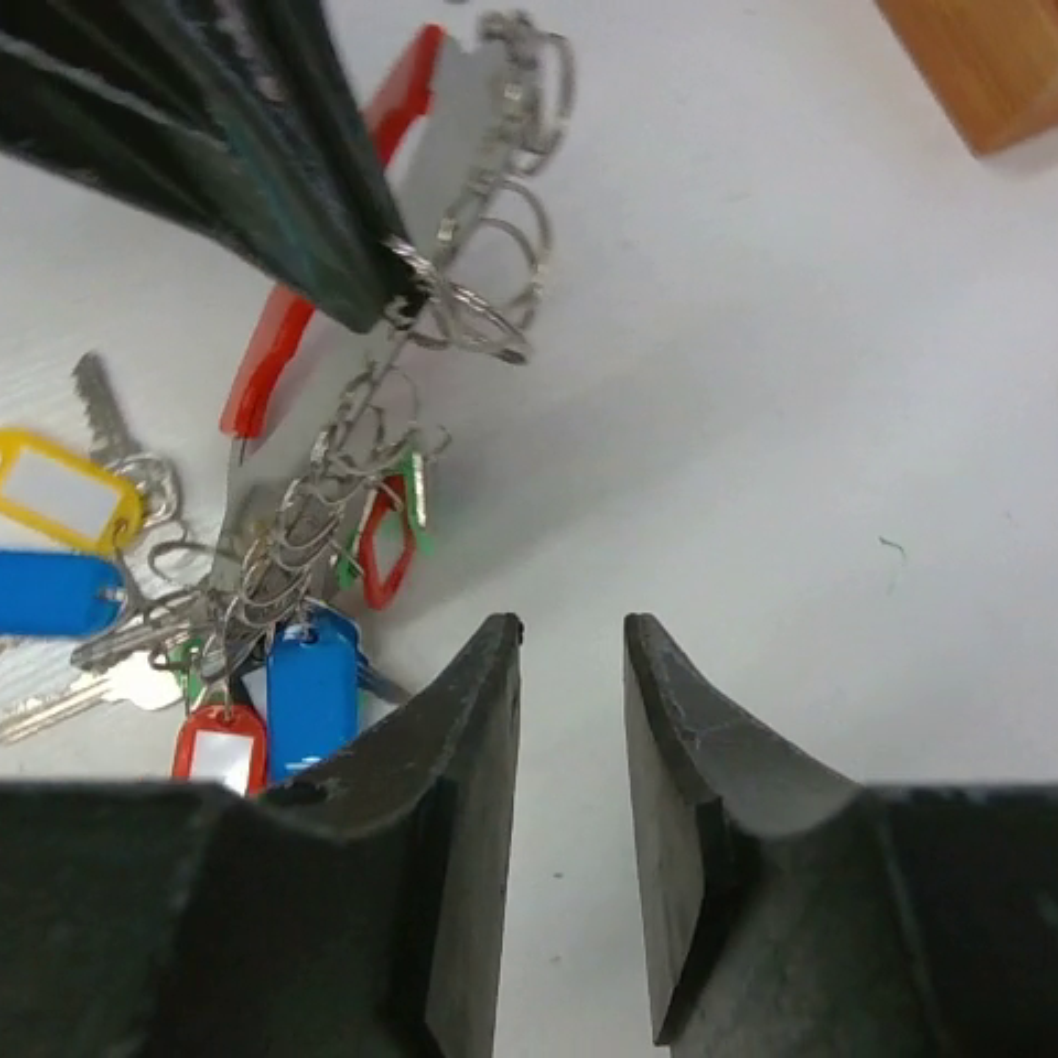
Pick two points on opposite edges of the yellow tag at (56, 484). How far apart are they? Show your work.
Real size ≈ 2.1 cm
Endpoints: (36, 528), (71, 455)
Apparent size = √((71 - 36)² + (528 - 455)²) = 81 px
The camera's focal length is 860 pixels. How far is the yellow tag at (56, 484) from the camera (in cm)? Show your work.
Depth = focal length · real size / apparent size = 860 · 2.1 / 81 = 22.3 cm
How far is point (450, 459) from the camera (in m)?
0.243
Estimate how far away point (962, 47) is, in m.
0.280
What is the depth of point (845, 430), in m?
0.265
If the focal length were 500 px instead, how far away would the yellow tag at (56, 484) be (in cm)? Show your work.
Depth = focal length · real size / apparent size = 500 · 2.1 / 81 = 13.0 cm
